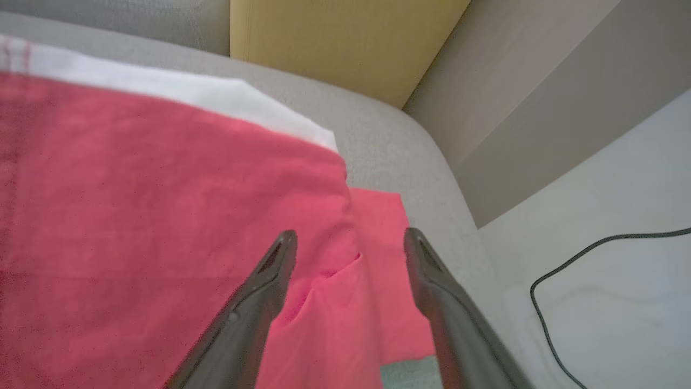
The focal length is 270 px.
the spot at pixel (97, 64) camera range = 21.6 centimeters
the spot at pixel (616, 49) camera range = 27.4 centimeters
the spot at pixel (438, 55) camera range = 42.3 centimeters
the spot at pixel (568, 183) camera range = 46.9 centimeters
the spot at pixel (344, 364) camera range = 11.7 centimeters
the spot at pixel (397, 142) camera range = 33.9 centimeters
